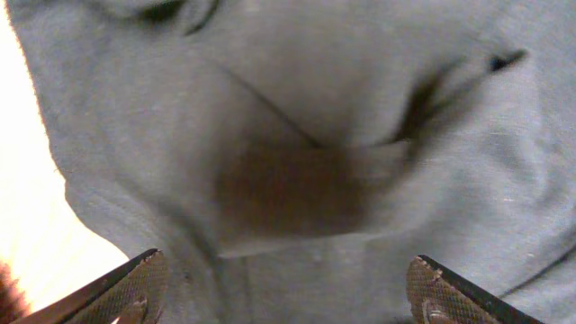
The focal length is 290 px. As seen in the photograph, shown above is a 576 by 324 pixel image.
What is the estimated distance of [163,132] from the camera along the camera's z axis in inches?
5.88

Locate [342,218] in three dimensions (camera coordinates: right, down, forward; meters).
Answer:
(0.027, 0.028, 0.148)

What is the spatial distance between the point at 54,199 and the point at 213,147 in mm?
101

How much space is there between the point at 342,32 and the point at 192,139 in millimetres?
88

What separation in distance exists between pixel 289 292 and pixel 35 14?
193 mm

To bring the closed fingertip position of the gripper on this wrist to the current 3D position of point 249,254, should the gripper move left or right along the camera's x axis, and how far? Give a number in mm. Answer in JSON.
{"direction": "left", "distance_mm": 20}

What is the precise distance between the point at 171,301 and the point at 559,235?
0.672 ft

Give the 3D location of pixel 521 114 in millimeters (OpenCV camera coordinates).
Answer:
(104, -22, 129)

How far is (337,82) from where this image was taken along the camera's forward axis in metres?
0.14

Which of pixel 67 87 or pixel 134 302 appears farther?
pixel 67 87

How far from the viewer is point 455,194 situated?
0.14m

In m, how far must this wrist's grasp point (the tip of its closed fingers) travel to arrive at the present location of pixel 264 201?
0.06

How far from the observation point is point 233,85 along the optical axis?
141mm

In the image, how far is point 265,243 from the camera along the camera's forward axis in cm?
15.5

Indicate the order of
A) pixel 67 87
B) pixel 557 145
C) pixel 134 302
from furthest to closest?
pixel 67 87 > pixel 557 145 > pixel 134 302

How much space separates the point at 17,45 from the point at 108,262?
0.12m

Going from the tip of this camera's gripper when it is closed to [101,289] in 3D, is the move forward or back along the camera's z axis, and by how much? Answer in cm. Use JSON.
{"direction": "back", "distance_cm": 3.0}

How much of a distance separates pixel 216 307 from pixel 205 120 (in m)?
0.11

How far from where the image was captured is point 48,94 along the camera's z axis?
0.500 feet

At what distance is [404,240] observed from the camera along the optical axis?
14.6 cm

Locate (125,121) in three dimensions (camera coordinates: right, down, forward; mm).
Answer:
(-85, -21, 151)

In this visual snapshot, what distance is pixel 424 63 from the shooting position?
0.13m

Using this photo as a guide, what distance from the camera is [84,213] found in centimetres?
16.4

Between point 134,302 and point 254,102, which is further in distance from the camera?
point 254,102

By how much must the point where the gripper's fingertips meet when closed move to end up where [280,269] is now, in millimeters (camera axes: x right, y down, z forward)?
(-4, 24, 62)

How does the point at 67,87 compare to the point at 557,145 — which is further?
the point at 67,87

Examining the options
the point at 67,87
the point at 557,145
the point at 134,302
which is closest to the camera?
the point at 134,302
